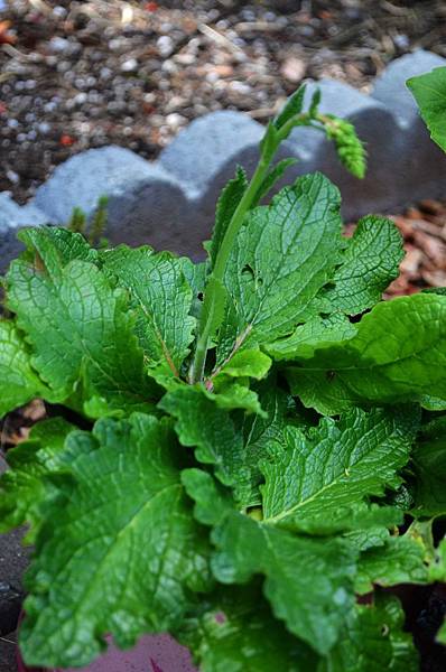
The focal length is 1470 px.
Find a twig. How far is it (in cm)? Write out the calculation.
Position in the image: (219, 37)
Opposite edges: (198, 25), (242, 53)
Apparent size = sqrt((242 - 198)^2 + (53 - 25)^2) = 52 px
Physical size ≈ 6.0 cm
Distance = focal length * physical size / apparent size = 1470 * 6.0 / 52 = 169.6 cm
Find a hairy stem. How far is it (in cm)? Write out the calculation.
Position in the image: (232, 236)
Opposite edges: (189, 380), (297, 115)
Apparent size = sqrt((297 - 189)^2 + (380 - 115)^2) = 286 px
Physical size ≈ 17.7 cm
Distance = focal length * physical size / apparent size = 1470 * 17.7 / 286 = 91.0 cm
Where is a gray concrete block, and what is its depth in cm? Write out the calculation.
Position in the image: (127, 195)
Opposite edges: (53, 174), (200, 232)
Apparent size = sqrt((200 - 53)^2 + (232 - 174)^2) = 158 px
Physical size ≈ 15.0 cm
Distance = focal length * physical size / apparent size = 1470 * 15.0 / 158 = 139.6 cm
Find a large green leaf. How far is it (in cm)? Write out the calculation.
Position in the image: (112, 546)
Opposite edges: (72, 664), (155, 420)
Apparent size = sqrt((155 - 72)^2 + (664 - 420)^2) = 258 px
Physical size ≈ 15.2 cm
Distance = focal length * physical size / apparent size = 1470 * 15.2 / 258 = 86.6 cm
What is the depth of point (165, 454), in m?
0.926
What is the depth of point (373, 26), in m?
1.773
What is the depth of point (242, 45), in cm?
170.2
